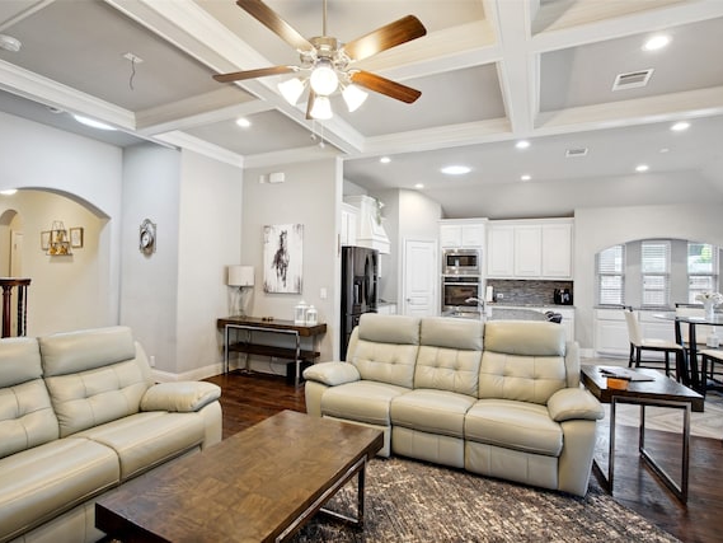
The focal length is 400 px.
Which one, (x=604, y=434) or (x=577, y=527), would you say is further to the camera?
(x=604, y=434)

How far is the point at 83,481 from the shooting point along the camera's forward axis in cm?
192

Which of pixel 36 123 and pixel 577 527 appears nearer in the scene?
pixel 577 527

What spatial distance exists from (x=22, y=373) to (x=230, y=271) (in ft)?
10.9

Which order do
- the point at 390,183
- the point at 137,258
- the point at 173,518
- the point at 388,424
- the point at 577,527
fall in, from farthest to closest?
the point at 390,183, the point at 137,258, the point at 388,424, the point at 577,527, the point at 173,518

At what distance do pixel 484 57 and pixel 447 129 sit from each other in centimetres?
169

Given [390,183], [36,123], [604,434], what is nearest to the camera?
[604,434]

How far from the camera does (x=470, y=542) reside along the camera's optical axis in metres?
2.11

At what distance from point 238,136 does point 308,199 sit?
3.76 ft

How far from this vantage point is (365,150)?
5.00m

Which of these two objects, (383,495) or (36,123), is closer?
(383,495)

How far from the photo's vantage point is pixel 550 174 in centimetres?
620

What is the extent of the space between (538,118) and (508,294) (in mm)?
4638

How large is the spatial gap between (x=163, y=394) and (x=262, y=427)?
81cm

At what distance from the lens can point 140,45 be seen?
2.95m

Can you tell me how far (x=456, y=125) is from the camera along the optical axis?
4.44 m

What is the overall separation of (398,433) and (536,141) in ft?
12.1

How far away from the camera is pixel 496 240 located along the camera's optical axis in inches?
310

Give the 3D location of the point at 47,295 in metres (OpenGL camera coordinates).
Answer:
(-4.74, -0.36, -6.05)

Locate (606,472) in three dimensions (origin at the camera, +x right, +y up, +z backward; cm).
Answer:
(177, -145, -290)

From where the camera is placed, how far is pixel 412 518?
2.31 meters

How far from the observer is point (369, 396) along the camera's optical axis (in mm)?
3141

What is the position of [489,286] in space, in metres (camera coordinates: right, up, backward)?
(2.58, -0.30, -8.07)
